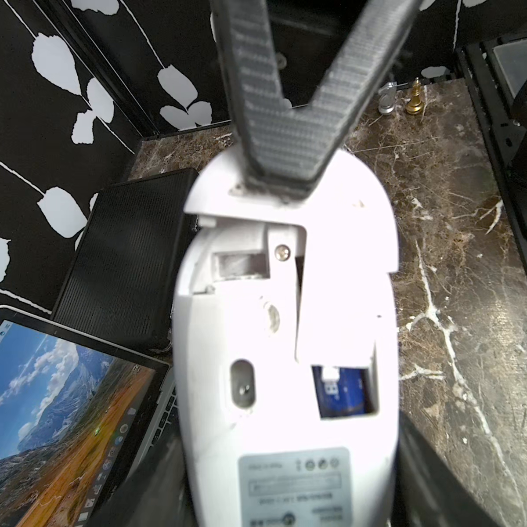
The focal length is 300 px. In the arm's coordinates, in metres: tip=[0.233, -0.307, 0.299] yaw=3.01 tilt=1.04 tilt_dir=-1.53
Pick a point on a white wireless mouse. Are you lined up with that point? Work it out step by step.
White wireless mouse: pixel (279, 328)
Where the gripper would land if lowered vertically: (291, 422)
Gap right in the picture ≈ 0.008 m (as if seen from straight overhead; perspective puts the point's pixel left of the landing spot)
Gap up in the picture ≈ 0.016 m
Picture right, in the arm's axes = (cos(yaw), sin(yaw)) = (cos(3.01), sin(3.01)) = (-0.991, 0.131)
Picture up, in the arm's axes = (-sin(yaw), cos(yaw)) = (-0.131, -0.991)
Move = gap right × picture right + gap up × picture up = 0.008 × (-0.991, 0.131) + 0.016 × (-0.131, -0.991) = (-0.010, -0.015) m
New position = tip + move = (0.233, -0.307) + (-0.010, -0.015) = (0.223, -0.322) m
Distance to move = √((-0.010)² + (-0.015)²) = 0.018 m
Lined up (within 0.02 m)? 0.018 < 0.02, so yes
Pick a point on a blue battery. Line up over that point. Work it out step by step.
Blue battery: pixel (342, 392)
Where the gripper would land if lowered vertically: (291, 422)
Gap right in the picture ≈ 0.020 m
Gap up in the picture ≈ 0.005 m
Picture right, in the arm's axes = (cos(yaw), sin(yaw)) = (cos(3.01), sin(3.01)) = (-0.991, 0.131)
Picture up, in the arm's axes = (-sin(yaw), cos(yaw)) = (-0.131, -0.991)
Move = gap right × picture right + gap up × picture up = 0.020 × (-0.991, 0.131) + 0.005 × (-0.131, -0.991) = (-0.020, -0.002) m
New position = tip + move = (0.233, -0.307) + (-0.020, -0.002) = (0.213, -0.309) m
Distance to move = √((-0.020)² + (-0.002)²) = 0.02010 m
Already lined up (within 0.02 m)? 0.02010 ≥ 0.02, so no
